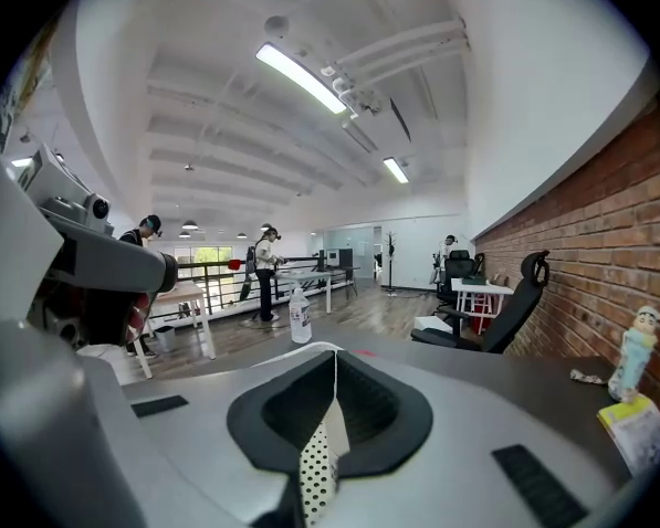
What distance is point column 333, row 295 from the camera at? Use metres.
4.50
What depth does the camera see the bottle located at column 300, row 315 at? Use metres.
0.57
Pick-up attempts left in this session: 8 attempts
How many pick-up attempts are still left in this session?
There are 8 attempts left in this session.
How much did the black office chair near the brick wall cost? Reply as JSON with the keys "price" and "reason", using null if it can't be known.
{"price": null, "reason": "The photo doesn't show what the chair cost."}
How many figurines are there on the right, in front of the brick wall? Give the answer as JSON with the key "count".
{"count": 1}
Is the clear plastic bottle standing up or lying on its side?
Standing upright
